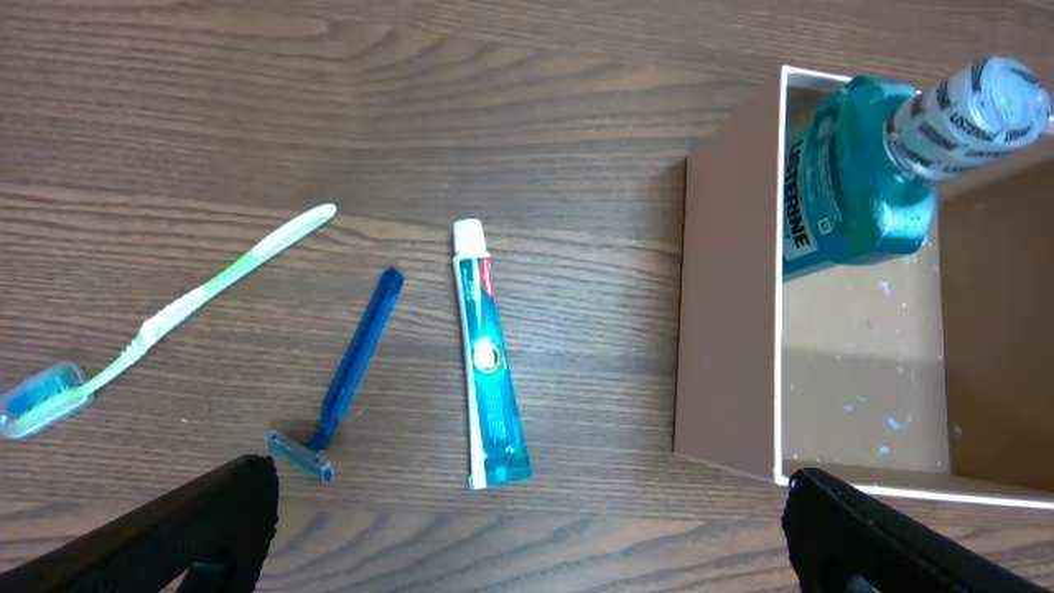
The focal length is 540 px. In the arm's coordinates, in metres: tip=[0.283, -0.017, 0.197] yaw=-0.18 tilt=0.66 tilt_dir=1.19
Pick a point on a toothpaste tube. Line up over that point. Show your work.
Toothpaste tube: pixel (499, 460)
Where the gripper would land: (471, 428)
Offset right in the picture: about 0.016 m
Offset up in the picture: about -0.016 m
Picture right, in the arm's axes = (cos(yaw), sin(yaw)) = (cos(-0.18), sin(-0.18)) = (0.984, -0.179)
Picture up, in the arm's axes = (-sin(yaw), cos(yaw)) = (0.179, 0.984)
Move = offset right * picture right + offset up * picture up = 0.016 * (0.984, -0.179) + (-0.016) * (0.179, 0.984) = (0.013, -0.019) m
Goal = tip + move = (0.283, -0.017) + (0.013, -0.019) = (0.296, -0.036) m
Distance to move = sqrt(0.013^2 + (-0.019)^2) = 0.023 m
Lined up to begin with (within 0.02 m)? 0.023 >= 0.02, so no
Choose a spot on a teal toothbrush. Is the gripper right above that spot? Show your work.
Teal toothbrush: pixel (53, 394)
Where the gripper would land: (471, 428)
Offset right in the picture: about -0.204 m
Offset up in the picture: about 0.016 m
Picture right, in the arm's axes = (cos(yaw), sin(yaw)) = (cos(-0.18), sin(-0.18)) = (0.984, -0.179)
Picture up, in the arm's axes = (-sin(yaw), cos(yaw)) = (0.179, 0.984)
Move = offset right * picture right + offset up * picture up = -0.204 * (0.984, -0.179) + 0.016 * (0.179, 0.984) = (-0.198, 0.052) m
Goal = tip + move = (0.283, -0.017) + (-0.198, 0.052) = (0.085, 0.035) m
Distance to move = sqrt((-0.198)^2 + 0.052^2) = 0.205 m
Lined up (within 0.02 m)? 0.205 >= 0.02, so no
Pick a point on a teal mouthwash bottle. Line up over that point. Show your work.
Teal mouthwash bottle: pixel (891, 140)
Where the gripper would land: (471, 428)
Offset right in the picture: about 0.144 m
Offset up in the picture: about 0.109 m
Picture right, in the arm's axes = (cos(yaw), sin(yaw)) = (cos(-0.18), sin(-0.18)) = (0.984, -0.179)
Picture up, in the arm's axes = (-sin(yaw), cos(yaw)) = (0.179, 0.984)
Move = offset right * picture right + offset up * picture up = 0.144 * (0.984, -0.179) + 0.109 * (0.179, 0.984) = (0.161, 0.081) m
Goal = tip + move = (0.283, -0.017) + (0.161, 0.081) = (0.444, 0.064) m
Distance to move = sqrt(0.161^2 + 0.081^2) = 0.180 m
Lined up to begin with (within 0.02 m)? 0.180 >= 0.02, so no
